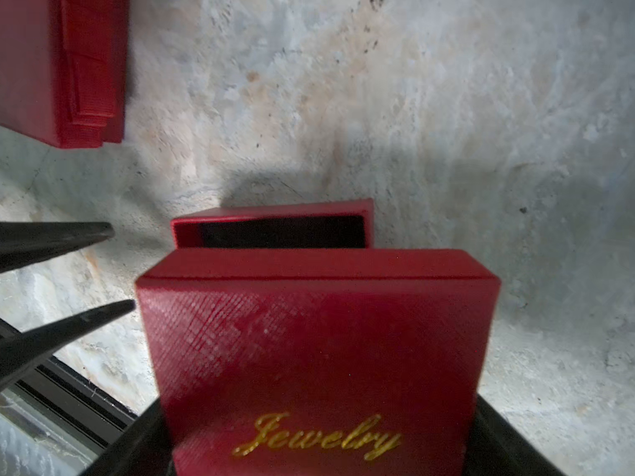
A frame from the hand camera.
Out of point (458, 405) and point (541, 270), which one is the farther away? point (541, 270)
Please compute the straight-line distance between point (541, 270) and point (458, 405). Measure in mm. 75
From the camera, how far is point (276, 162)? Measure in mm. 131
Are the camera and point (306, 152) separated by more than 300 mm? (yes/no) No.
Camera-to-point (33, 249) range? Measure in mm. 111
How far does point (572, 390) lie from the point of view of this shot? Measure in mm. 125
